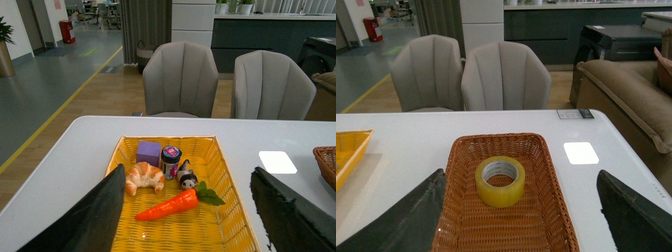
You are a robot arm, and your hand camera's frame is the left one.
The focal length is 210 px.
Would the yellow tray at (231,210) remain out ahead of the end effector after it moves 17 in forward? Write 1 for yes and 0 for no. 0
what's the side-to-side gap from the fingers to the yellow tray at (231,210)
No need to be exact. right by 12 cm
